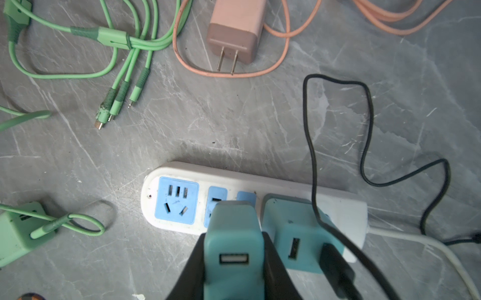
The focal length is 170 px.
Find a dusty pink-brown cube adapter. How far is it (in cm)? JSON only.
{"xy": [236, 24], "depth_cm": 13.3}
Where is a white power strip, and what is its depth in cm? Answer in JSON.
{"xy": [341, 204], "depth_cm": 13.9}
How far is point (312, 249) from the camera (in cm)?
9.4
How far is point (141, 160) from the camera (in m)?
0.169
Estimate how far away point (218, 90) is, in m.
0.165
